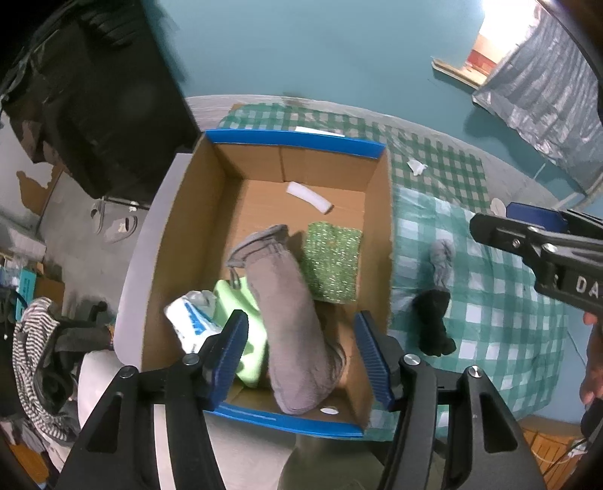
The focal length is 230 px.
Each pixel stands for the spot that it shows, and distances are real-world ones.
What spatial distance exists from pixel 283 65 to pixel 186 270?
0.810 meters

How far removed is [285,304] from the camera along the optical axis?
8.38 inches

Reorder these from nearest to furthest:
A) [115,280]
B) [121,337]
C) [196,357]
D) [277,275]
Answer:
1. [196,357]
2. [277,275]
3. [121,337]
4. [115,280]

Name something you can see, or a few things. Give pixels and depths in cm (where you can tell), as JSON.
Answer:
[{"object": "dark bag", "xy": [94, 94]}, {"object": "long grey sock", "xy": [290, 320], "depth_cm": 20.8}, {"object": "cardboard box", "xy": [294, 138], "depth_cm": 24.7}, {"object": "light green cloth", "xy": [241, 302], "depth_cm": 25.5}]

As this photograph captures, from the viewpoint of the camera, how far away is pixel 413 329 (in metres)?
0.286

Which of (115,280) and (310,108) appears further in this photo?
(115,280)

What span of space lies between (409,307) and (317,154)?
24.1cm

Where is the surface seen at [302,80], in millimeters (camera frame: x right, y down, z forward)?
(9, -661, 698)

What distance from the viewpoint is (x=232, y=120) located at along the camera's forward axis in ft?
2.668

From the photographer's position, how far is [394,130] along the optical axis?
777 millimetres

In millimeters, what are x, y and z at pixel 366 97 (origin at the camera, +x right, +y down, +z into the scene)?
(254, -599, 712)

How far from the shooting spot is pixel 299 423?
171 millimetres

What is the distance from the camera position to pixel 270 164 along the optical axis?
30.4 cm

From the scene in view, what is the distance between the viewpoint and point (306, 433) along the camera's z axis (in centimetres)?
15.6

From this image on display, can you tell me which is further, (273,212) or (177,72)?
(177,72)

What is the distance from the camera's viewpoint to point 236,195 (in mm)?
342

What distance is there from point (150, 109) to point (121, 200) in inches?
30.50

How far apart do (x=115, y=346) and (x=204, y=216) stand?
27.4 centimetres
